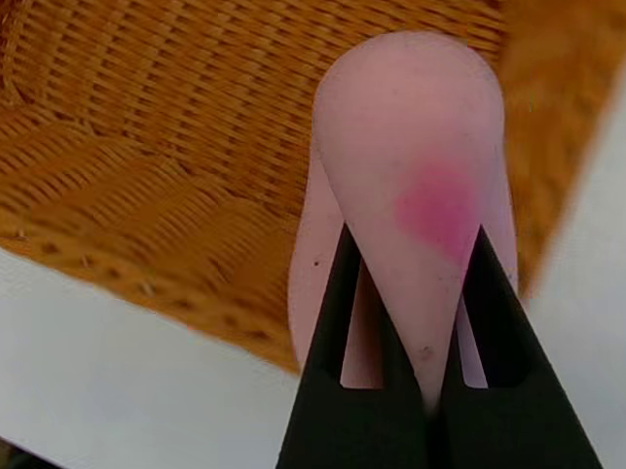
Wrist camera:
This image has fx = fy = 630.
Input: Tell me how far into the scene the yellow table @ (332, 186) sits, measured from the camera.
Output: yellow table not found
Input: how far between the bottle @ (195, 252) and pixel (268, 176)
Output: no bottle in this image
Input: Give a pixel on the basket, and its distance along the optical axis in centimetres.
Output: (108, 77), 30.5 cm
